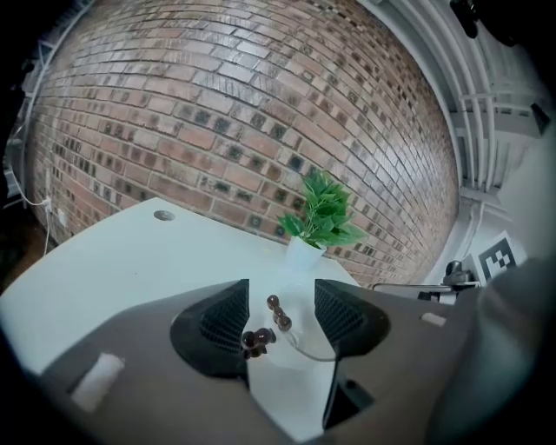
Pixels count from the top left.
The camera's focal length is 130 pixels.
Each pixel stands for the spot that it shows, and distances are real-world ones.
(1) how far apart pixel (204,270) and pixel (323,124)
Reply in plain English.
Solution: Between pixel (204,270) and pixel (323,124), the distance is 21.1 inches.
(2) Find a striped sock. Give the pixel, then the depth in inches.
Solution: This image doesn't seem to have a striped sock in it.
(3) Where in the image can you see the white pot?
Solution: (303,255)
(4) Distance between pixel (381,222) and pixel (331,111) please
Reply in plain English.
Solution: As the crow flies, pixel (381,222) to pixel (331,111) is 23.3 inches.
